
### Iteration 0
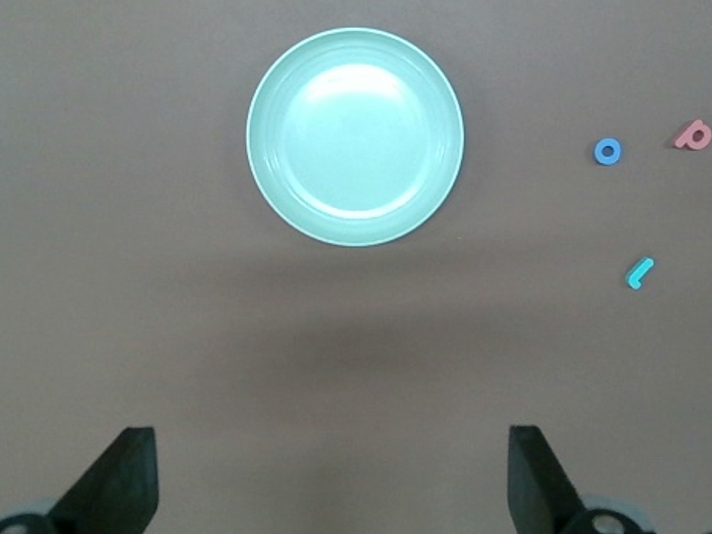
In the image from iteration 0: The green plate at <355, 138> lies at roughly 56 centimeters from the camera.

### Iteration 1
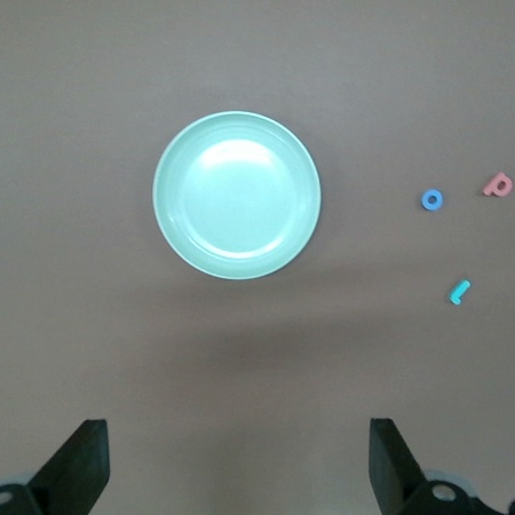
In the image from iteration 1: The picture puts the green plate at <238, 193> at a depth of 54 centimeters.
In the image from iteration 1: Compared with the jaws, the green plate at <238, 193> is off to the left.
